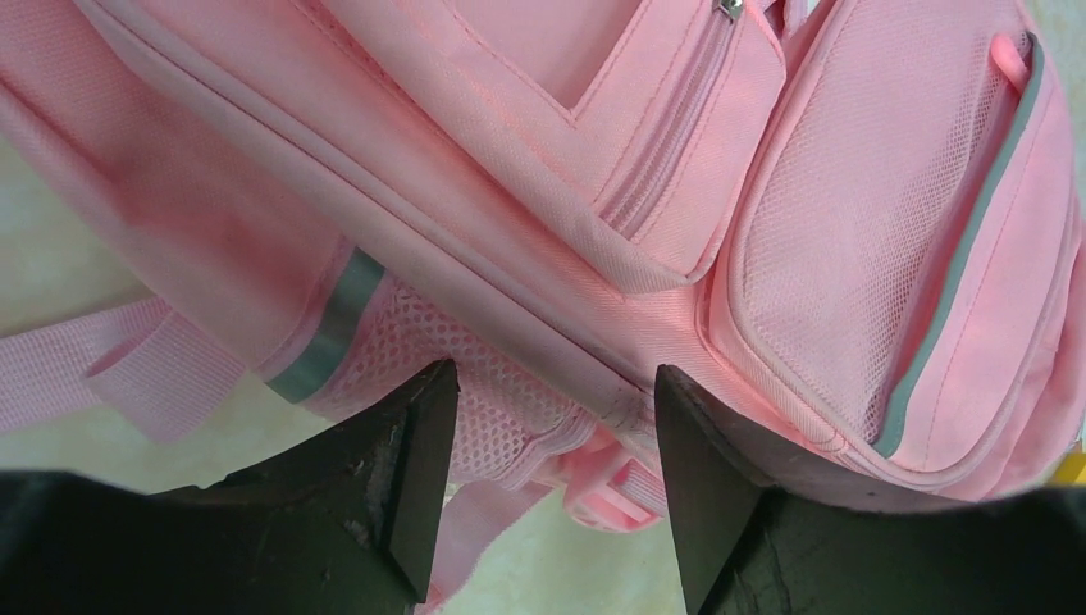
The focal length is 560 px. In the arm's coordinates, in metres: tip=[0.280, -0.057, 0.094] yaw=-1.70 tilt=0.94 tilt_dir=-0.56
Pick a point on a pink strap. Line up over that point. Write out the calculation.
Pink strap: at (126, 358)
Spot straight below the gripper: (552, 379)
Gap right in the image ≈ -0.104 m
Gap up in the image ≈ 0.003 m
Image right, in the arm's axes = (cos(yaw), sin(yaw)) = (cos(-1.70), sin(-1.70)) = (-0.129, -0.992)
Image up, in the arm's axes = (-sin(yaw), cos(yaw)) = (0.992, -0.129)
Move = gap right · image right + gap up · image up = -0.104 · (-0.129, -0.992) + 0.003 · (0.992, -0.129) = (0.016, 0.103) m
Target = tip + move = (0.280, -0.057) + (0.016, 0.103) = (0.296, 0.046) m
Distance to move = √(0.016² + 0.103²) = 0.104 m
Lined up already (within 0.02 m)? 0.104 ≥ 0.02, so no
